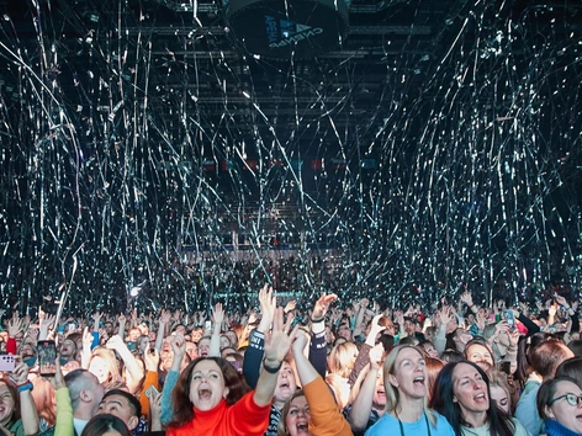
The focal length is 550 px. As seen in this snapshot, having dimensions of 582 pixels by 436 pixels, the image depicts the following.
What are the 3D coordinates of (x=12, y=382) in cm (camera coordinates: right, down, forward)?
(-164, 97, 324)

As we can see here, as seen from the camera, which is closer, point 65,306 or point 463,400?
point 463,400

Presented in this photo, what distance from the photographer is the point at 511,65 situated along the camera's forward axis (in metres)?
10.2

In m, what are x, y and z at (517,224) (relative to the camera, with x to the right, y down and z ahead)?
(6.27, 0.19, 15.30)

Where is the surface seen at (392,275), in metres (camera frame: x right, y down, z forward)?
(2.98, 1.68, 16.16)

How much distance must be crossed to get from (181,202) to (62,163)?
3874 millimetres

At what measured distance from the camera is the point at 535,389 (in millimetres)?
3291

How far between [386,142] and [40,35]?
385 inches

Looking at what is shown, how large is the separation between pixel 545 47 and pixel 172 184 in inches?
452

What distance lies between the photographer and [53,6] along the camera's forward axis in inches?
324

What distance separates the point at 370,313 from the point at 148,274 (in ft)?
26.7

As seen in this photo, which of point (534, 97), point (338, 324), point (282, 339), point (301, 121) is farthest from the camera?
point (301, 121)

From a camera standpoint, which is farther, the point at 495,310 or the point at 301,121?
the point at 301,121

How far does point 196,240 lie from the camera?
16.9 m

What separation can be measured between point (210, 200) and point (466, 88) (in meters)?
8.57

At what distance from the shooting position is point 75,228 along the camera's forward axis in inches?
655

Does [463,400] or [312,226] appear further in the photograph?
[312,226]

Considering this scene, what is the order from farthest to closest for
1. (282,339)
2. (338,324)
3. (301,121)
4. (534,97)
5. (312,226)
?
1. (312,226)
2. (301,121)
3. (534,97)
4. (338,324)
5. (282,339)

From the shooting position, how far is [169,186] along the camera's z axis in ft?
56.9

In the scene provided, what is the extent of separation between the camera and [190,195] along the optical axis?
1743cm

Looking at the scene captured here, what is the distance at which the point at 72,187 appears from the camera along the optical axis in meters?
16.0

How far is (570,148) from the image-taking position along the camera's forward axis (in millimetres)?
12477

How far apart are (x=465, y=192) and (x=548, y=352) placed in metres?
12.4
